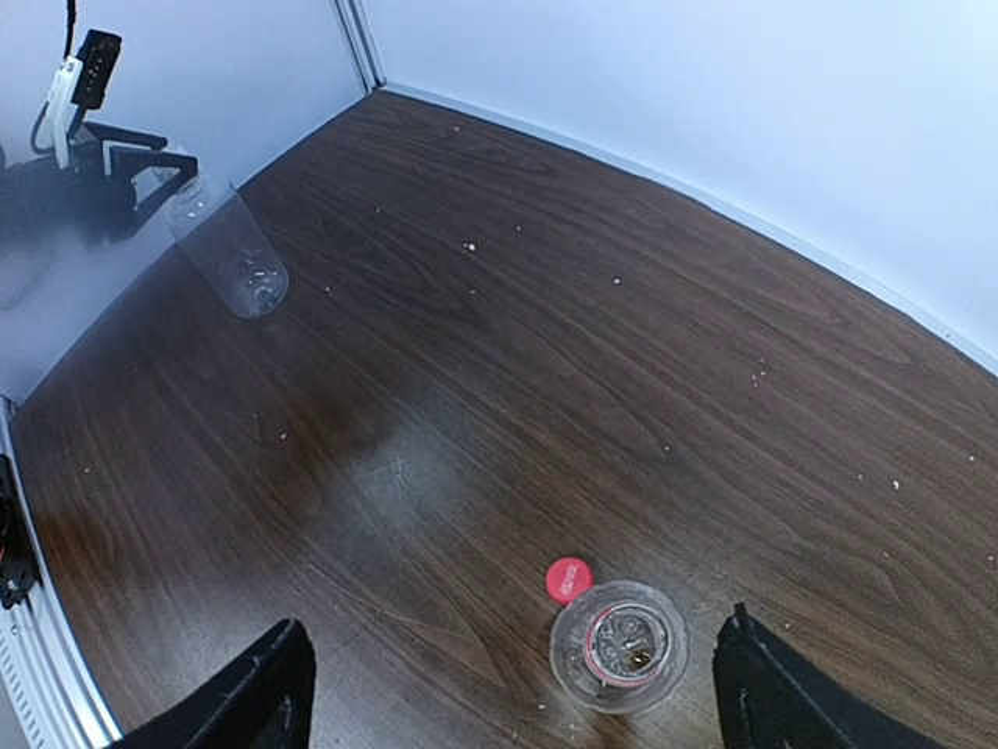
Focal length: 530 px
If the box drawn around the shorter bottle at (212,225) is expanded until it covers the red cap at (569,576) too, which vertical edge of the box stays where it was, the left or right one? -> Left.
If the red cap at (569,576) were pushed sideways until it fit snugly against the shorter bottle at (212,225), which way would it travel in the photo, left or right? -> Left.
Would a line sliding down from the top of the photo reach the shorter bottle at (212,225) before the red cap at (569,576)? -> Yes.
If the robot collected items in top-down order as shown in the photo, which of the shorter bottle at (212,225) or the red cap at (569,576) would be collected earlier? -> The shorter bottle.
